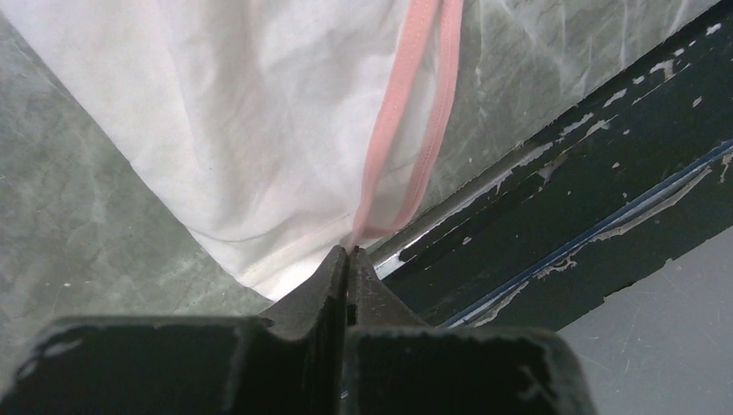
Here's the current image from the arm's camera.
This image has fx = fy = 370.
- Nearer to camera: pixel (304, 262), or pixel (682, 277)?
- Pixel (304, 262) is closest.
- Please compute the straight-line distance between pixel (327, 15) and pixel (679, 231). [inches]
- The distance is about 8.3 inches.
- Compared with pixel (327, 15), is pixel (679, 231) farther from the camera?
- yep
